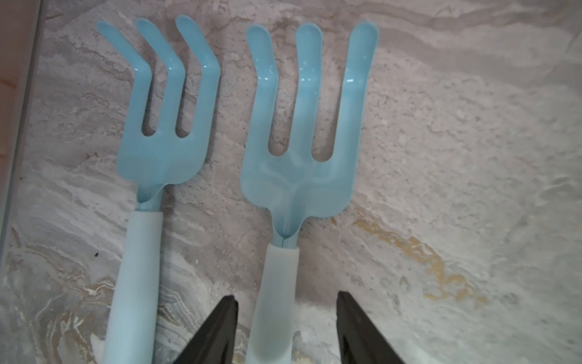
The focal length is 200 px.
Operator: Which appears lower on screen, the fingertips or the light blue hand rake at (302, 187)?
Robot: the fingertips
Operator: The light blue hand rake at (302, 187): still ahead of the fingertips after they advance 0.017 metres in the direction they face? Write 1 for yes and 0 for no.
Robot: 1
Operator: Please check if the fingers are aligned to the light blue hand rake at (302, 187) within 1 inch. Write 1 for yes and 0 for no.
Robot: 0
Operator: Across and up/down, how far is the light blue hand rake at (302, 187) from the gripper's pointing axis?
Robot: right by 0.009 metres and up by 0.035 metres
